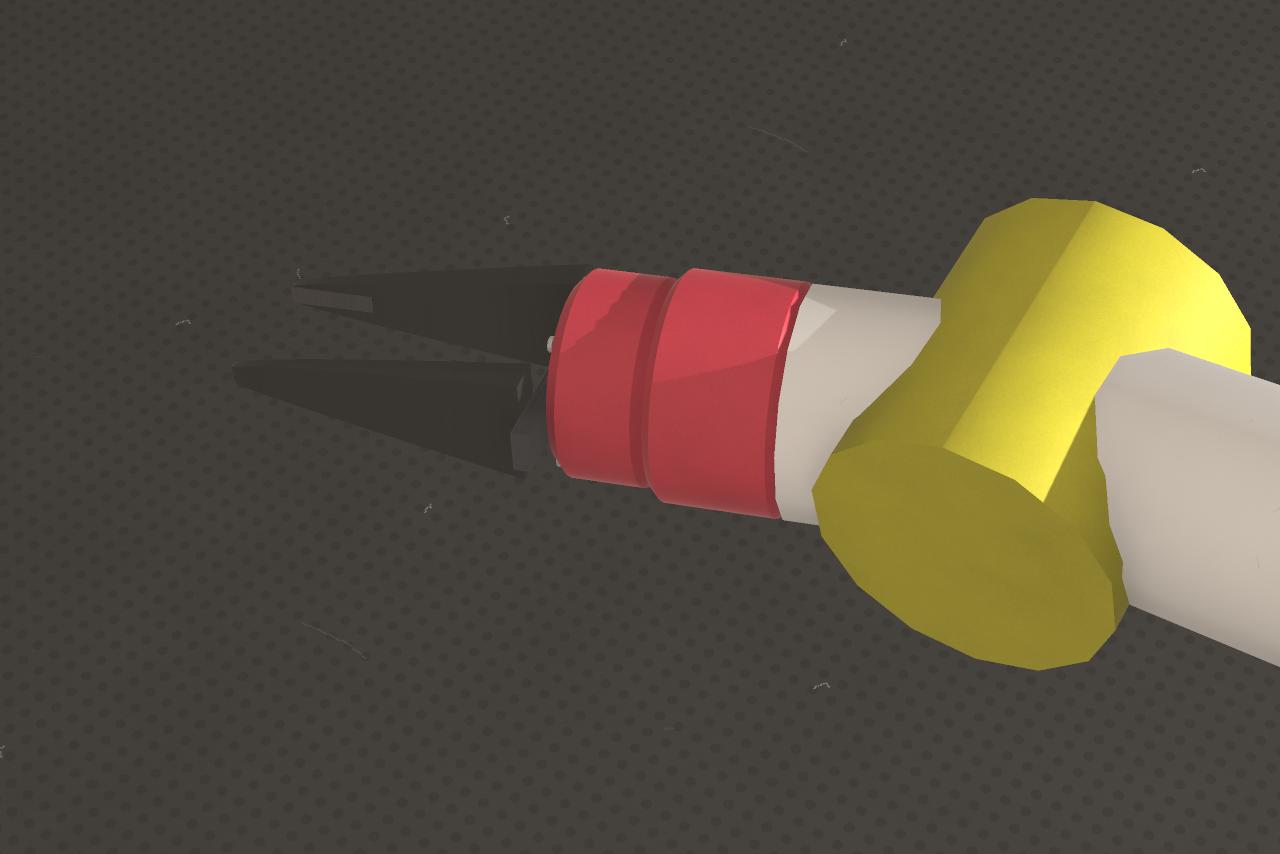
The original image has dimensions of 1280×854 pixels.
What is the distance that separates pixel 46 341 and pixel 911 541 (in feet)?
1.77

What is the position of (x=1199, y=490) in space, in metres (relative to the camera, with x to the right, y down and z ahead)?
(0.147, 0.017, 0.618)

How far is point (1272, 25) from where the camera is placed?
1.19m

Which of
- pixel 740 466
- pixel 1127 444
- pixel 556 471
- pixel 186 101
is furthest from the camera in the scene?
pixel 186 101

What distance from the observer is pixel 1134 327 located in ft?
2.16

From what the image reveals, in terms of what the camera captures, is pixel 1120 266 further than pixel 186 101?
No

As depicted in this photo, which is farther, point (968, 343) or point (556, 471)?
point (556, 471)

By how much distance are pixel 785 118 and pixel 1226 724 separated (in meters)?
0.38

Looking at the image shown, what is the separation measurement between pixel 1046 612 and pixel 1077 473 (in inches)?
1.94

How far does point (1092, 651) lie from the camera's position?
26.12 inches

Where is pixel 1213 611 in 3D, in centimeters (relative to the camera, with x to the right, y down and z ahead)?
(15.3, 4.9, 62.4)

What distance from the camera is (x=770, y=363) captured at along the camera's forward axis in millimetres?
675

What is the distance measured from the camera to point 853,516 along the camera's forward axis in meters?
0.68

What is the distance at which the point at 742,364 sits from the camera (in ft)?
2.22

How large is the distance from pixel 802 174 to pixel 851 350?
0.47m

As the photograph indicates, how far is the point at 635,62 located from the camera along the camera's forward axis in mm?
1179

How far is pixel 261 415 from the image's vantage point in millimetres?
1048

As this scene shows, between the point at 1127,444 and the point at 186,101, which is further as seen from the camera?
the point at 186,101

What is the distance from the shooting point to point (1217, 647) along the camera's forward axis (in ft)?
3.19

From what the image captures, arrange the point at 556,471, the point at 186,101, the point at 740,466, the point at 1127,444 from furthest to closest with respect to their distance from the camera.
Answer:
1. the point at 186,101
2. the point at 556,471
3. the point at 740,466
4. the point at 1127,444

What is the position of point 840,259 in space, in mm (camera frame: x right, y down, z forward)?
(94, -78, 1099)

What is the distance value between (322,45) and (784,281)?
0.55 metres

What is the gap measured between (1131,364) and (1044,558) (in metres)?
0.06
